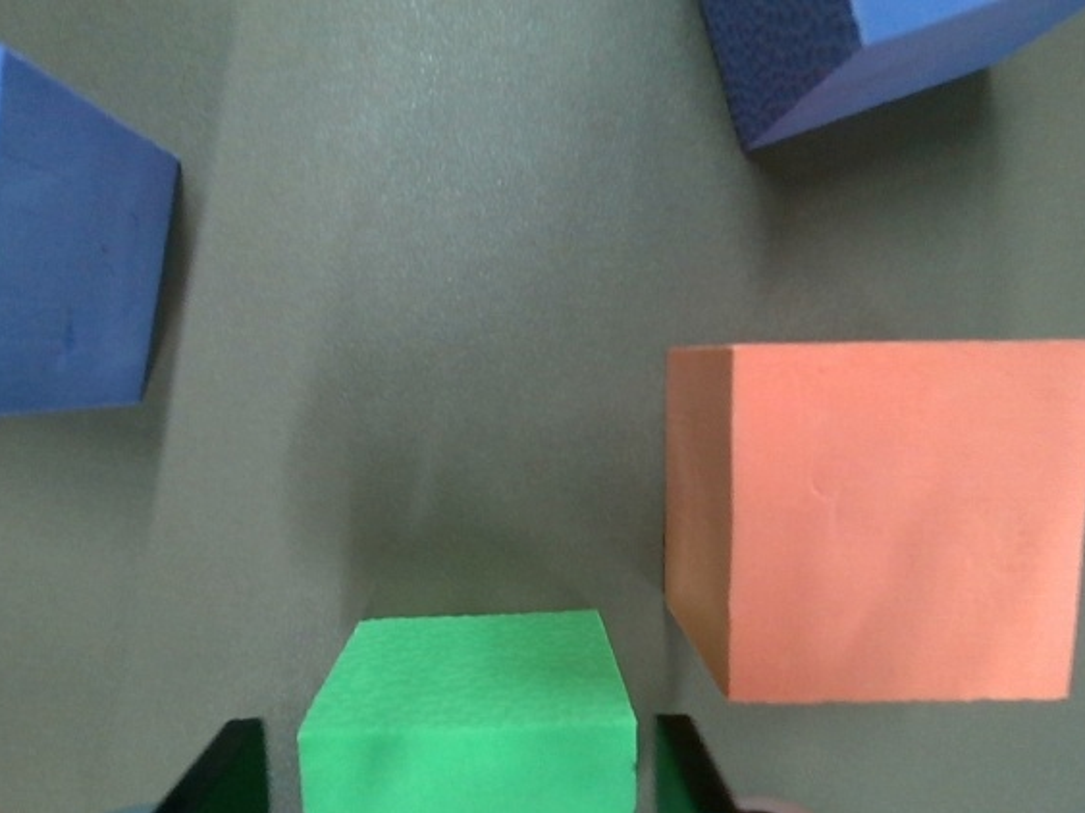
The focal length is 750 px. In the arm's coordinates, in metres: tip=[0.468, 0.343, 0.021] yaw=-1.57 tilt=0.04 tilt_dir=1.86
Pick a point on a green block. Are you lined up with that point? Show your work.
Green block: pixel (469, 773)
Going straight down, the gripper lands at: (460, 736)
Gap right in the picture ~ 0.005 m
Gap up in the picture ~ 0.011 m (measured in the arm's xy plane; from this camera angle, the point appears below the landing spot)
Picture right, in the arm's axes = (cos(yaw), sin(yaw)) = (cos(-1.57), sin(-1.57)) = (0.001, -1.000)
Picture up, in the arm's axes = (-sin(yaw), cos(yaw)) = (1.000, 0.001)
Move = gap right * picture right + gap up * picture up = 0.005 * (0.001, -1.000) + 0.011 * (1.000, 0.001) = (0.011, -0.005) m
Goal = tip + move = (0.468, 0.343) + (0.011, -0.005) = (0.479, 0.338) m
Distance to move = sqrt(0.011**2 + (-0.005)**2) = 0.012 m
Lined up (within 0.02 m)? 0.012 < 0.02, so yes
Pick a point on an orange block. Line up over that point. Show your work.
Orange block: pixel (881, 523)
Going straight down, the gripper lands at: (460, 736)
Gap right in the picture ~ 0.075 m
Gap up in the picture ~ 0.054 m
Picture right, in the arm's axes = (cos(yaw), sin(yaw)) = (cos(-1.57), sin(-1.57)) = (0.001, -1.000)
Picture up, in the arm's axes = (-sin(yaw), cos(yaw)) = (1.000, 0.001)
Move = gap right * picture right + gap up * picture up = 0.075 * (0.001, -1.000) + 0.054 * (1.000, 0.001) = (0.054, -0.075) m
Goal = tip + move = (0.468, 0.343) + (0.054, -0.075) = (0.522, 0.268) m
Distance to move = sqrt(0.054**2 + (-0.075)**2) = 0.092 m
Lined up to begin with (within 0.02 m)? 0.092 >= 0.02, so no
